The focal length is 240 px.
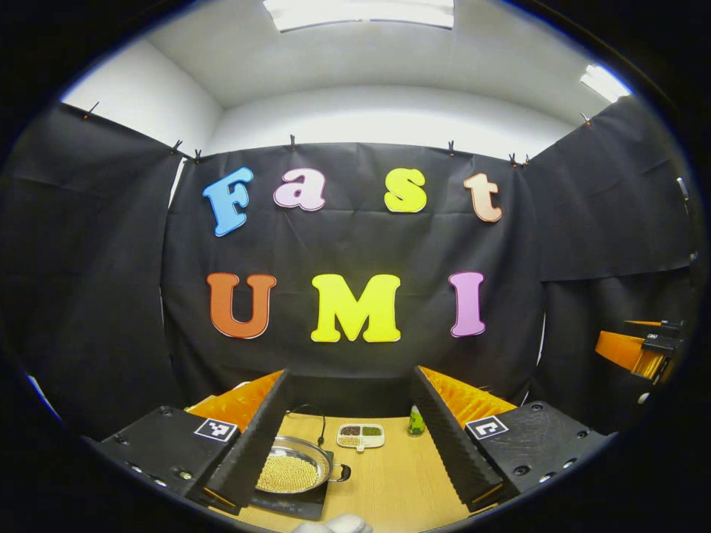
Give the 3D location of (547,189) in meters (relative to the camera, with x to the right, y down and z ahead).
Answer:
(0.954, -0.438, 0.828)

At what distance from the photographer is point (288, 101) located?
1322 mm

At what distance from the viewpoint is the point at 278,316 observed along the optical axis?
850mm

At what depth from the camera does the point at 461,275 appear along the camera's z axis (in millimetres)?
880

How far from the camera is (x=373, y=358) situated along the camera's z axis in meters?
0.833

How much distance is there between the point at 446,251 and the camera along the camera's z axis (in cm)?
90.9

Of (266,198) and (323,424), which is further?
(266,198)

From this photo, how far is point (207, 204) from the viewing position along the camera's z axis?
2.975ft

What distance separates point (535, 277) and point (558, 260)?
0.160 metres

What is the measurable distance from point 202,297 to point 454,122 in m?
1.704

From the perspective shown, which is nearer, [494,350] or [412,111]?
[494,350]

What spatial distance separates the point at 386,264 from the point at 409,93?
1.471 meters

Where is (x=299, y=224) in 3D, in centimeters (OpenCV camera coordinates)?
(-22.2, -18.9, 91.1)

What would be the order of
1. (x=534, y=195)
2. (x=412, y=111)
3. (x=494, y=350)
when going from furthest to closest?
(x=412, y=111) > (x=534, y=195) > (x=494, y=350)

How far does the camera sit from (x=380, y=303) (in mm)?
871

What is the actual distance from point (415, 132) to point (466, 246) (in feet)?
2.505

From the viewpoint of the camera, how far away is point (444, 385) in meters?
0.114
